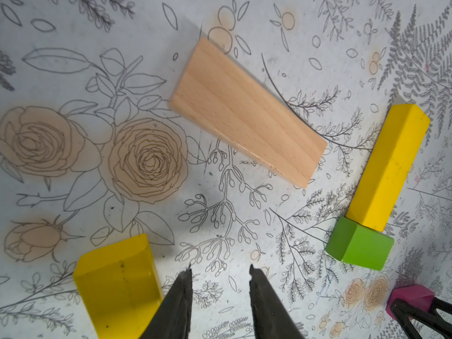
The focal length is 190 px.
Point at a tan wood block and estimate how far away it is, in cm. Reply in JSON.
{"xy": [221, 99], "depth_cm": 8.6}
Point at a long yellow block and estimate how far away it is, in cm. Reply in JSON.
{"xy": [407, 121], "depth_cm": 14.1}
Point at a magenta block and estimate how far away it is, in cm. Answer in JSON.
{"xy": [415, 294], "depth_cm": 22.2}
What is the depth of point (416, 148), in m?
0.151
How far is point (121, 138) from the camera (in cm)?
8.7
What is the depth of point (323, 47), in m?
0.118
